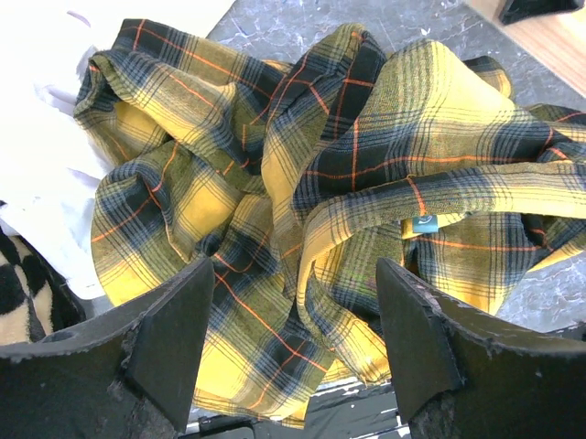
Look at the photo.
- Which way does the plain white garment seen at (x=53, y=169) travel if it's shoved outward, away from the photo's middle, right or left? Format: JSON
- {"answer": "left"}
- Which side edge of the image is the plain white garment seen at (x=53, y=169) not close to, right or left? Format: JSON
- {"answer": "right"}
